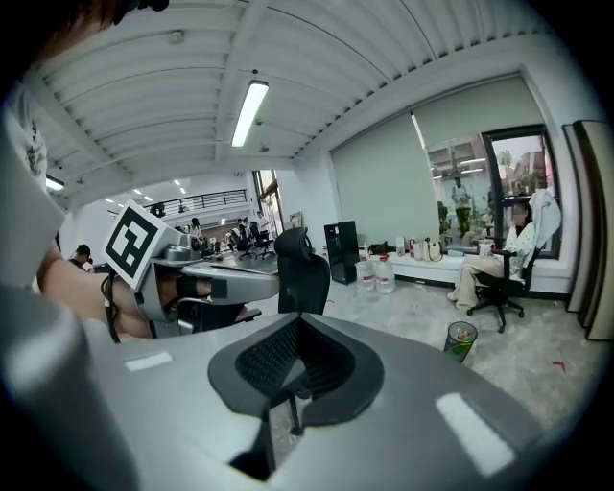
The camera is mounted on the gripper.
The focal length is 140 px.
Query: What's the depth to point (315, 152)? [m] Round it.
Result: The depth is 3.04 metres.
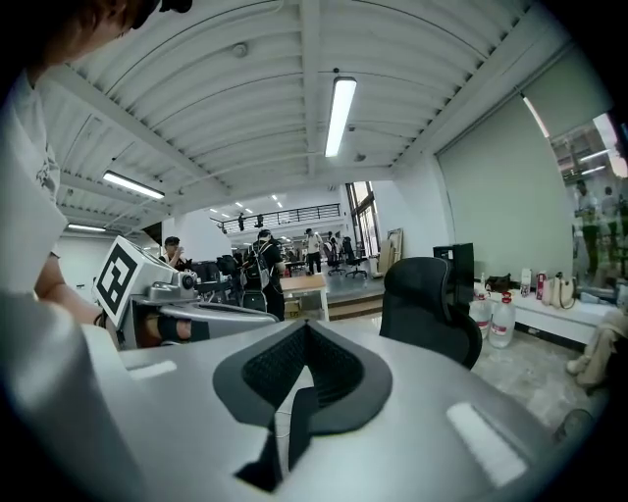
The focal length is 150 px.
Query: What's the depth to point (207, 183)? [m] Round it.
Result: The depth is 2.47 metres.
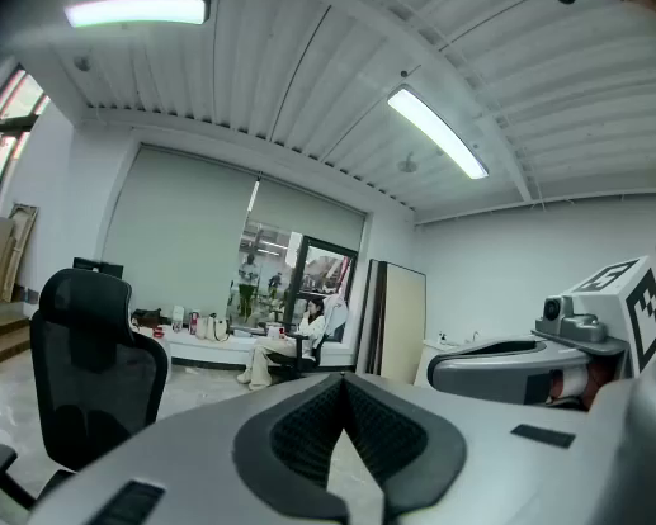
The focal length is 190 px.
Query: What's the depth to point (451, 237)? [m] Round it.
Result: The depth is 2.89 metres.
